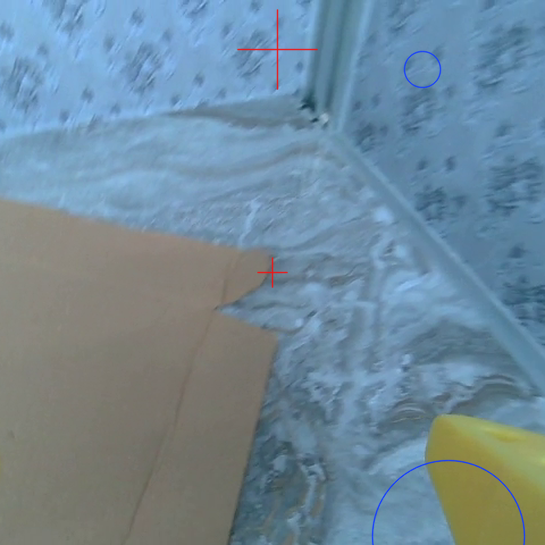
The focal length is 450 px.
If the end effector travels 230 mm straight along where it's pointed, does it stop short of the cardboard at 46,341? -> nope
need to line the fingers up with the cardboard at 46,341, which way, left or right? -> For the cardboard at 46,341, it's left.
